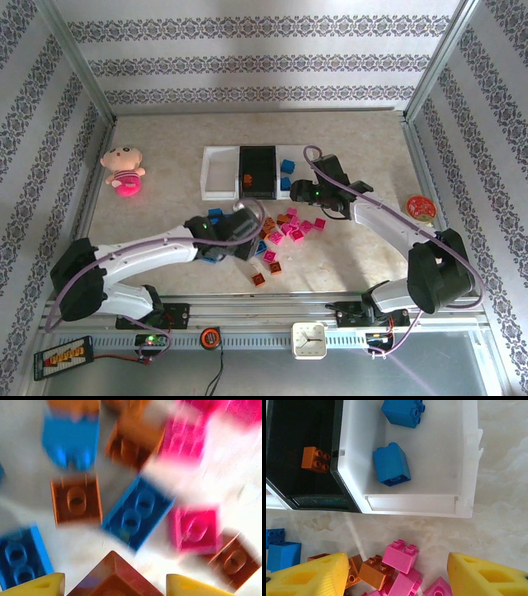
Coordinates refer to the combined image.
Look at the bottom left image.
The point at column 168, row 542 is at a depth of 19 cm.
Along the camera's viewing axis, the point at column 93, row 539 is 18 cm out.
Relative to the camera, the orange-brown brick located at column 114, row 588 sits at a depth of 7 cm.
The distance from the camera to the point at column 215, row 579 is 20 cm.
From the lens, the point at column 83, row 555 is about 18 cm away.
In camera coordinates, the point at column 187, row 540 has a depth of 17 cm.
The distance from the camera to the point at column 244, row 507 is 20 cm.
